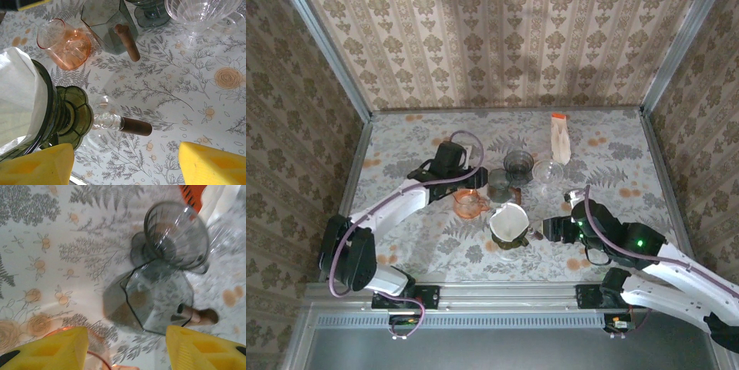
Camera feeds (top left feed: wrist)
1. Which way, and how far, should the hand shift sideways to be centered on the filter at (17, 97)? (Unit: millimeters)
left by 123 mm
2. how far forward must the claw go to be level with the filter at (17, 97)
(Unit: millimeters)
84 mm
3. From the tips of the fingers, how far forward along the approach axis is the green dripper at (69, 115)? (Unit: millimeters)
93 mm
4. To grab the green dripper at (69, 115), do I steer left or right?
left
